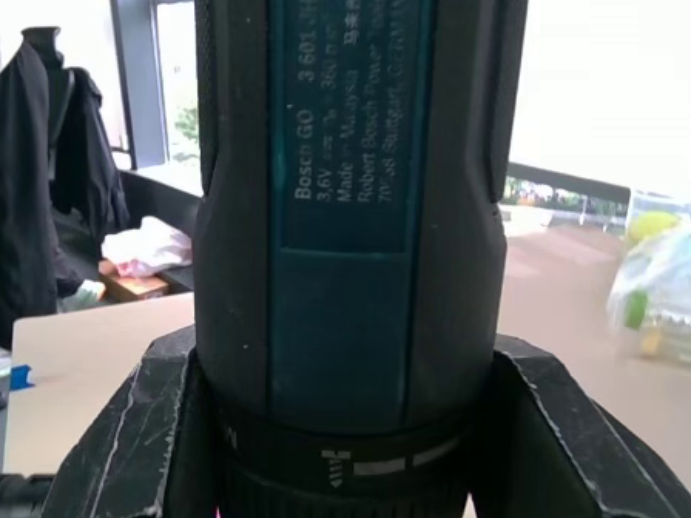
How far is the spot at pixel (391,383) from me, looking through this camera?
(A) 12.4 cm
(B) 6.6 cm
B
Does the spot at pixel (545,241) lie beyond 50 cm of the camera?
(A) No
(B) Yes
B
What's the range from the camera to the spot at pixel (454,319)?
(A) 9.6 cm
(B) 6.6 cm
B
